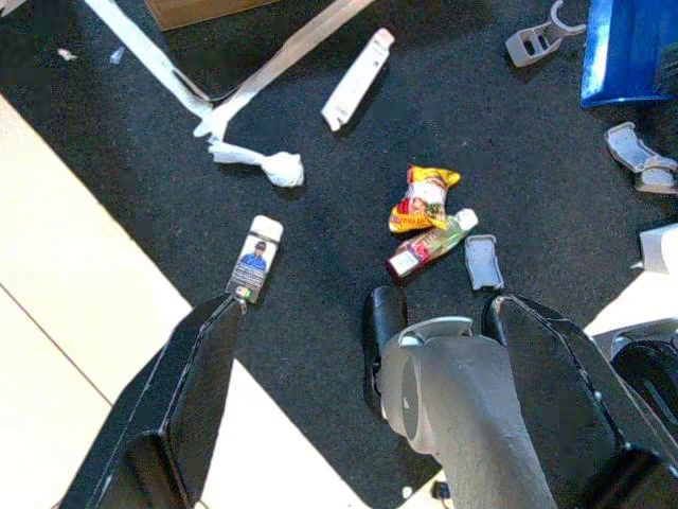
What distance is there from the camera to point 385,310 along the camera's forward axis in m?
0.648

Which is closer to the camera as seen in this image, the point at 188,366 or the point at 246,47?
the point at 188,366

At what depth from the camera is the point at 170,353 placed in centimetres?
8.0

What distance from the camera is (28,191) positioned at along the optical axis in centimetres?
62.2

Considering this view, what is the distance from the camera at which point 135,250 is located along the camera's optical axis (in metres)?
0.632

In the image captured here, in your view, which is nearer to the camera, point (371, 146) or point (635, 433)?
point (635, 433)

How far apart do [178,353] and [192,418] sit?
1.2 cm

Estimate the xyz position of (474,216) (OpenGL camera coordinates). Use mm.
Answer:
(204, 51, -667)

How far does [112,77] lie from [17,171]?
19.5 cm

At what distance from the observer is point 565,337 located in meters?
0.084

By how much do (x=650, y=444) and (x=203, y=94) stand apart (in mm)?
681

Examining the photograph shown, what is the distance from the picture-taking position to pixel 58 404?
628 mm

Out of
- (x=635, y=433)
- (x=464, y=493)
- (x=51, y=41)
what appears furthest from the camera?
(x=51, y=41)

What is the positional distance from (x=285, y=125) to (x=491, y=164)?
1.085ft

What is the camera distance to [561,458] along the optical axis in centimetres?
7.9

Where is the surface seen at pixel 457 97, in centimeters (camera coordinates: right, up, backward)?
(18.1, 24.2, -67.9)

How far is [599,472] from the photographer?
6.9cm

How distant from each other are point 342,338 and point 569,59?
1.932 ft

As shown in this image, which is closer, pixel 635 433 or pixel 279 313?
pixel 635 433

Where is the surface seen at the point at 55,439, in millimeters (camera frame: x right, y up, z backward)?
(-427, -283, -626)

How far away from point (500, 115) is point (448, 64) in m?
0.117

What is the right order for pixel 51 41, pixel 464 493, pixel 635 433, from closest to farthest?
pixel 635 433, pixel 464 493, pixel 51 41

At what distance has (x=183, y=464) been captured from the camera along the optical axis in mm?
74
